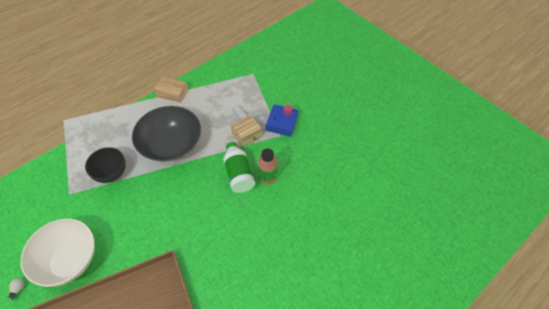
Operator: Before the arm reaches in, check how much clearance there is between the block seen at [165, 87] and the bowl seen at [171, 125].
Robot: 5.6 cm
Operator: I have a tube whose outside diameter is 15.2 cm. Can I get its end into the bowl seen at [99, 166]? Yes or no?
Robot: no
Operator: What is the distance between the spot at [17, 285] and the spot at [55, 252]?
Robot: 9.3 cm
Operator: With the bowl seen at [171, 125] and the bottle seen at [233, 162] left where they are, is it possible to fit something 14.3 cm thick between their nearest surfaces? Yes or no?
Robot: no
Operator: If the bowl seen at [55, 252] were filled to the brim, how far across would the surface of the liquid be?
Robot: 14.3 cm
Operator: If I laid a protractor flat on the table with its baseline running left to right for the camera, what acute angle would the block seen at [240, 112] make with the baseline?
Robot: 55 deg
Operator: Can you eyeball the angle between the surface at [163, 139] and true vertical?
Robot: 90 deg
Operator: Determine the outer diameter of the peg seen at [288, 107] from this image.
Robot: 2.4 cm
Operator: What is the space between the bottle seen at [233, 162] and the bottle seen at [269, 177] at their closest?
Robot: 1.7 cm
